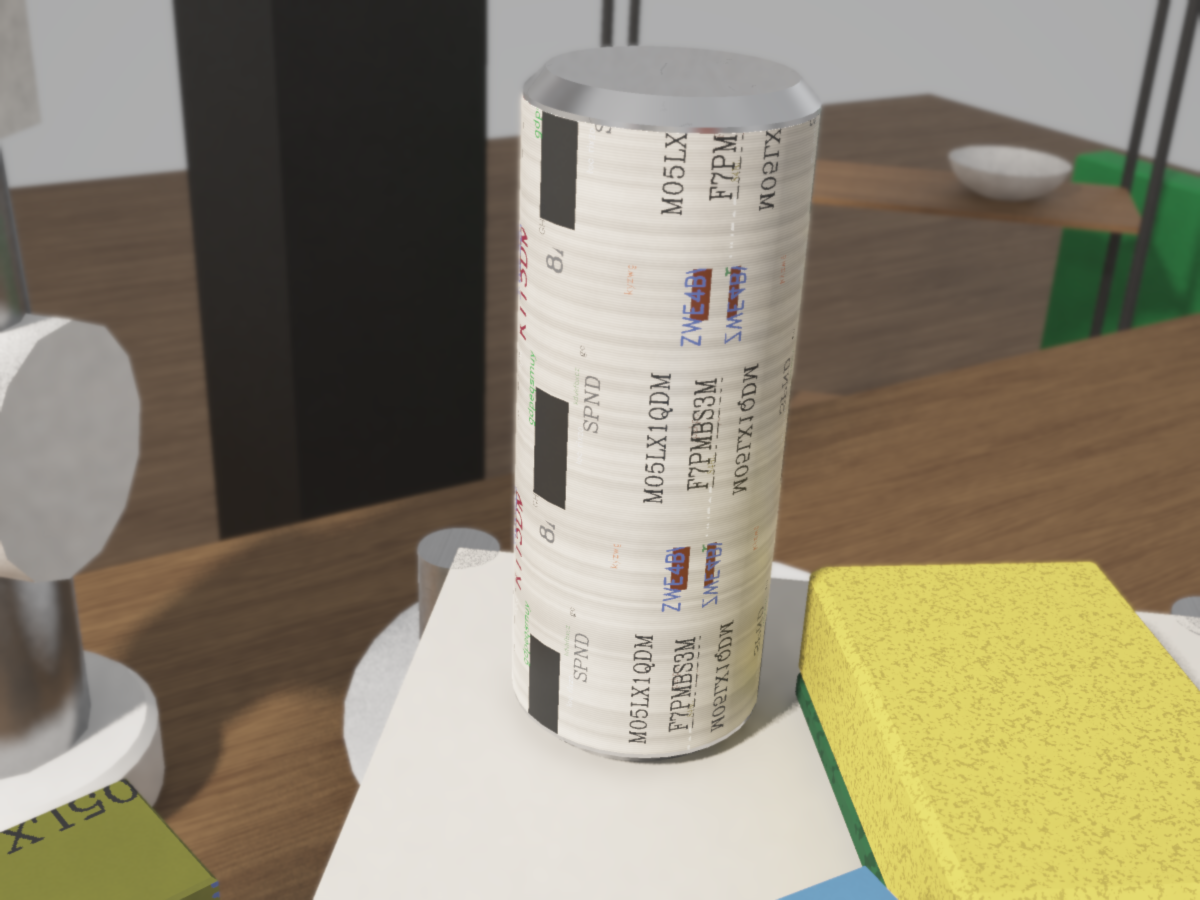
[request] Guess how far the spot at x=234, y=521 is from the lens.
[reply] 2.34 meters
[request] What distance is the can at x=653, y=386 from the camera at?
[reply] 0.25 meters
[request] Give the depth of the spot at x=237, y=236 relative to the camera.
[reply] 2.02 meters
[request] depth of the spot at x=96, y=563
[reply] 2.42 meters
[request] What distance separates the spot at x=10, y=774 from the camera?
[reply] 0.52 meters
